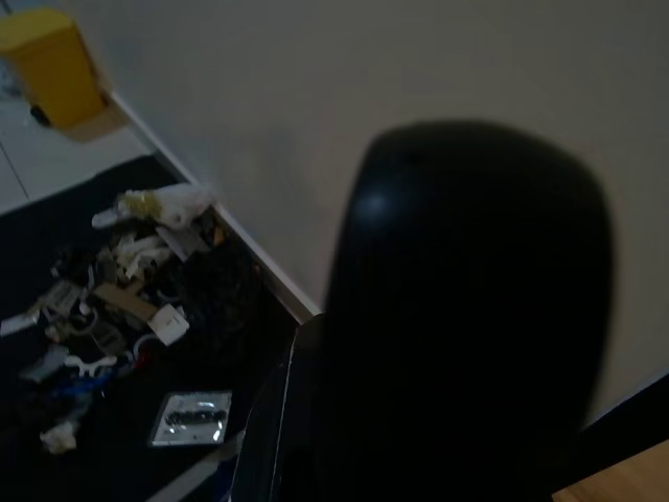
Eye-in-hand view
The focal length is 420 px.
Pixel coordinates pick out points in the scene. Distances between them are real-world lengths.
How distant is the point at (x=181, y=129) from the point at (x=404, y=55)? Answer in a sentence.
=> They're about 72.6 cm apart.
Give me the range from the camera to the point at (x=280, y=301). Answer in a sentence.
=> Its depth is about 92.2 cm.
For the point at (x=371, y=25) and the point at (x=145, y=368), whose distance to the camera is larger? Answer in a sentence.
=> The point at (x=145, y=368), it's more distant.
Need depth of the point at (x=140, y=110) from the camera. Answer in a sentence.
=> The depth is 116.5 cm.
